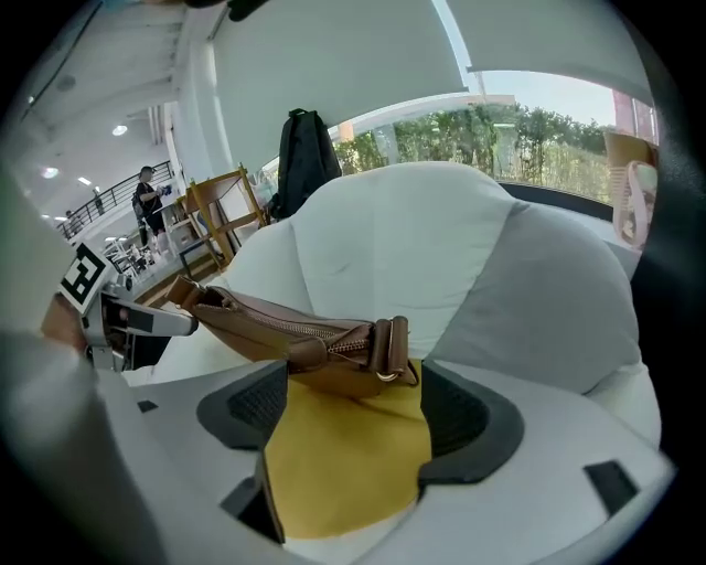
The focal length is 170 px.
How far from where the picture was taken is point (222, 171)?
1114mm

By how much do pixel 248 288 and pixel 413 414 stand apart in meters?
0.451

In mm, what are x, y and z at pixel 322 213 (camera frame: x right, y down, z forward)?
(-70, -152, 370)

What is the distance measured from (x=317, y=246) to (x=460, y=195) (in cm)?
29.8

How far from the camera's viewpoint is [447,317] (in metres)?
0.241

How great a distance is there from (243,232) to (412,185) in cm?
134.3

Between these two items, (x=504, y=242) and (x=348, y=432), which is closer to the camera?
(x=504, y=242)

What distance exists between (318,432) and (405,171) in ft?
1.577

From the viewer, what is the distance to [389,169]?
296 millimetres

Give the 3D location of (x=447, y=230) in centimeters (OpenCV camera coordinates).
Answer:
(14.2, -7.4, 22.7)

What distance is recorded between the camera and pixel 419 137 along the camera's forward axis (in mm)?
657

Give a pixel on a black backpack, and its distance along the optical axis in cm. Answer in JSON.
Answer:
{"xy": [300, 153], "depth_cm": 60.5}

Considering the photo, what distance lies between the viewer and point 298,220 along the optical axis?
1.357 ft

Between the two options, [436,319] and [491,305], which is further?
[436,319]

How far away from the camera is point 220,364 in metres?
0.279

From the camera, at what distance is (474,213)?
0.665 feet

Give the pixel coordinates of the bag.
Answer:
(297,342)

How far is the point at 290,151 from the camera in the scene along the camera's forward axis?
629 mm

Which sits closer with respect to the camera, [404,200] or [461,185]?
[461,185]
